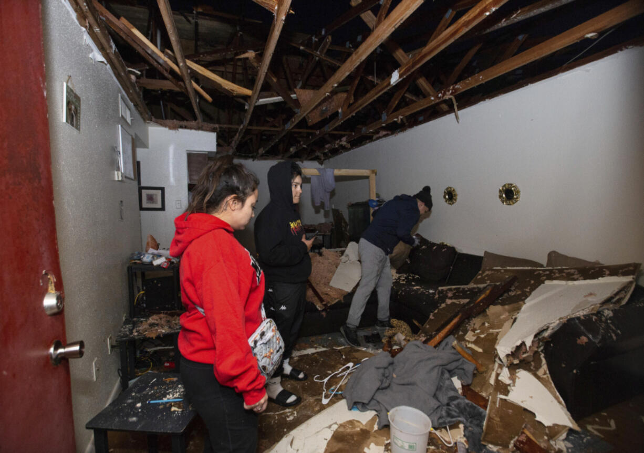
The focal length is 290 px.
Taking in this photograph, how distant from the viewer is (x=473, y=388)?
2080 mm

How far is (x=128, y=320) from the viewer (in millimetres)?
2441

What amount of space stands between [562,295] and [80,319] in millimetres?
3232

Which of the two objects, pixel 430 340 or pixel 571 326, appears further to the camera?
pixel 430 340

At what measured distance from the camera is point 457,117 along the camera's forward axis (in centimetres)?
384

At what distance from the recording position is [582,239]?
2.70 metres

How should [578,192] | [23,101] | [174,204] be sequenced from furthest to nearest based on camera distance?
[174,204] → [578,192] → [23,101]

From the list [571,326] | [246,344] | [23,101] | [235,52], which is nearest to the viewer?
[23,101]

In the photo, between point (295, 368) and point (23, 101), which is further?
point (295, 368)

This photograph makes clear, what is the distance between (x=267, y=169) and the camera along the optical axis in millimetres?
8133

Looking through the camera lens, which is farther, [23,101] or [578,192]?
[578,192]

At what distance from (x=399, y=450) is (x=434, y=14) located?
315cm

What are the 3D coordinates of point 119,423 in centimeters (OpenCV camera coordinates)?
(-84, 82, 121)

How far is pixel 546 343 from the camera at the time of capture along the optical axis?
1.96m

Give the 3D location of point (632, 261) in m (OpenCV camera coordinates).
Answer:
(2.53, 0.29, 2.37)

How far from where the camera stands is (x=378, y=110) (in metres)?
4.79

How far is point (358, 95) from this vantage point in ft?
14.8

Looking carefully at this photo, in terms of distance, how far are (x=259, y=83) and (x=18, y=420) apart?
298 cm

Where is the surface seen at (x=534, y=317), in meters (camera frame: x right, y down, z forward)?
(1.56, 0.67, 2.14)

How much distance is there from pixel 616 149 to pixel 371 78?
2.50 meters

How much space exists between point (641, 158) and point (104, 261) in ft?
13.4

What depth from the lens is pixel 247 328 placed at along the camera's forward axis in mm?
1159

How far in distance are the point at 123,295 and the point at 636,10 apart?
4.36m
